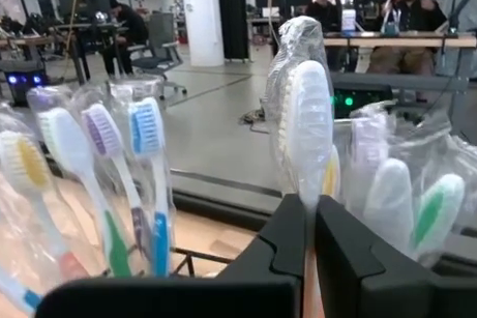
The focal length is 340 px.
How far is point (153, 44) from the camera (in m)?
4.544
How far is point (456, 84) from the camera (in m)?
2.608
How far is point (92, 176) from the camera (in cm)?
16.4
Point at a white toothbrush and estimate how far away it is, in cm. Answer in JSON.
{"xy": [65, 140], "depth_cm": 15.0}
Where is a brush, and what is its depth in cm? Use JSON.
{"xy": [100, 124], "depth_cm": 16.4}
